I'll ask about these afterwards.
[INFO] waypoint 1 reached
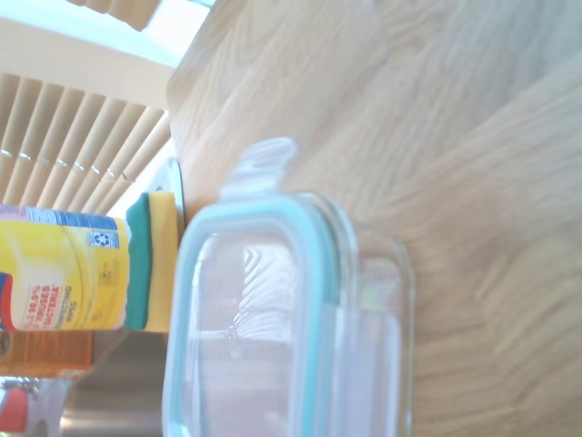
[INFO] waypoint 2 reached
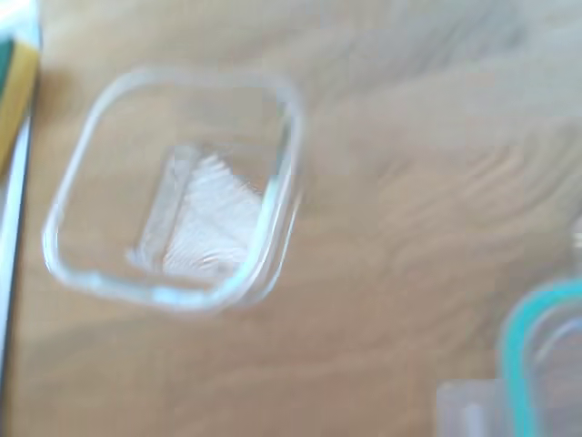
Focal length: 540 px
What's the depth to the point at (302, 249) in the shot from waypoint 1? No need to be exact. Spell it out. twenty centimetres
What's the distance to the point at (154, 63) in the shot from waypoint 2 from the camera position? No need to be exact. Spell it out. thirty-eight centimetres
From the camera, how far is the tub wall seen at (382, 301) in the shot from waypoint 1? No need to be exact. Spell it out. twenty-four centimetres
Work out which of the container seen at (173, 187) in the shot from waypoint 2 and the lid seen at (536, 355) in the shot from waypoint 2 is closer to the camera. the lid
